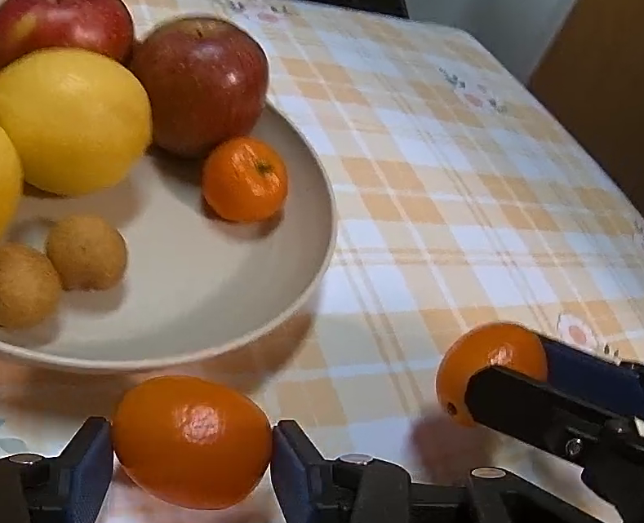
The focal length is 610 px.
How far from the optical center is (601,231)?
41.2cm

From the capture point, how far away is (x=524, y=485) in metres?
0.097

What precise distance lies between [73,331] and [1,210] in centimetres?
4.7

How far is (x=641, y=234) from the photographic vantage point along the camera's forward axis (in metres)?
0.443

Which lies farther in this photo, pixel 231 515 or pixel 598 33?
pixel 598 33

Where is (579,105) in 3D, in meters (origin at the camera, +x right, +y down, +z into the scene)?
(0.373, -0.218, 0.793)

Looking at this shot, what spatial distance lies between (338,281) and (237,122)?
8.0 cm

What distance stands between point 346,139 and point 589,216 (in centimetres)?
20.0

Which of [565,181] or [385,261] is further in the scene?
[565,181]

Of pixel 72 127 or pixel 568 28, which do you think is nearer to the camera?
pixel 72 127

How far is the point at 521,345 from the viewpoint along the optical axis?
0.651 ft

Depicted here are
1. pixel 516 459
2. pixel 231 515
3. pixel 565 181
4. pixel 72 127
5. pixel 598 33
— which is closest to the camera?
pixel 231 515

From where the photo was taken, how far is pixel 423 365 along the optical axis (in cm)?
25.3

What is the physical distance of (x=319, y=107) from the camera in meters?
0.363

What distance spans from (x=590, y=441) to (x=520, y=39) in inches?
52.40

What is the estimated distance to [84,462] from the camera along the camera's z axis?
110 mm

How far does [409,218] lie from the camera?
320 mm

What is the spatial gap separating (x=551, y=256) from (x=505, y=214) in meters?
0.038

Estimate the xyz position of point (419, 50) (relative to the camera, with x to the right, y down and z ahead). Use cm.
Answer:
(9.0, -18.0, 50.4)

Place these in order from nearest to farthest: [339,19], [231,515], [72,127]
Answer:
[231,515]
[72,127]
[339,19]

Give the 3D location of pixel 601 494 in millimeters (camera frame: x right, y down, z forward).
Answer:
(79, 61, 146)

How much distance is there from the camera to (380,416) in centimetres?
22.6
